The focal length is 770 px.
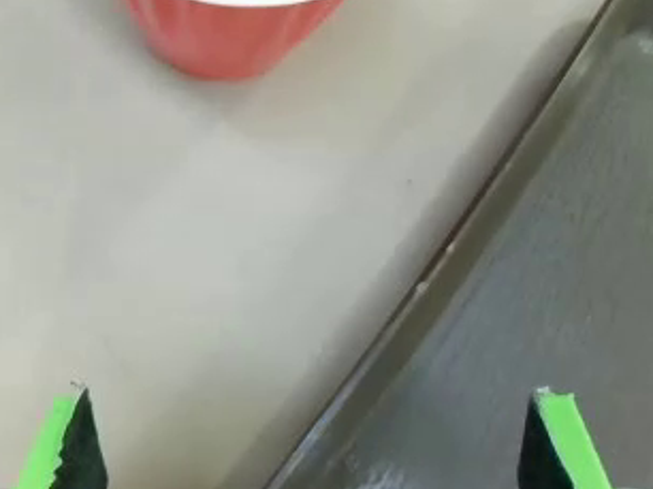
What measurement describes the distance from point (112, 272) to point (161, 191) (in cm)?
3.2

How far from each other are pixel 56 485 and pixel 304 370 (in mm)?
154

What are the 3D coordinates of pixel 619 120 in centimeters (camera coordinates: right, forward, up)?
(11.4, 28.3, 4.7)

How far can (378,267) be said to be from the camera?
265 millimetres

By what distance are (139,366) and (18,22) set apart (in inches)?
5.01

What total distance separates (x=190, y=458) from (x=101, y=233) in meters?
0.080

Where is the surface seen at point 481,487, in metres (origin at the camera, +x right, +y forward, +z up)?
(0.054, 0.259, -0.085)

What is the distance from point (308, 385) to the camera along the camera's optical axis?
0.257 m

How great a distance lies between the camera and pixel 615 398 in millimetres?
271

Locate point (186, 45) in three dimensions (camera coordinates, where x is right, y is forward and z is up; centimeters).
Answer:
(-3.9, 20.7, 5.5)

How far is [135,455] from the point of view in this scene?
0.801 feet

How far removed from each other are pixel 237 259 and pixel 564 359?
0.121 m

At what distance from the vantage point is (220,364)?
25.2 centimetres

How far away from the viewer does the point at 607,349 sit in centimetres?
27.2

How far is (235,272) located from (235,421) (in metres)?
0.050

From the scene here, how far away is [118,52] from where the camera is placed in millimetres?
256

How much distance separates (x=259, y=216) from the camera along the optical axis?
0.259 meters

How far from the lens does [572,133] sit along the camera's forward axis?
278mm
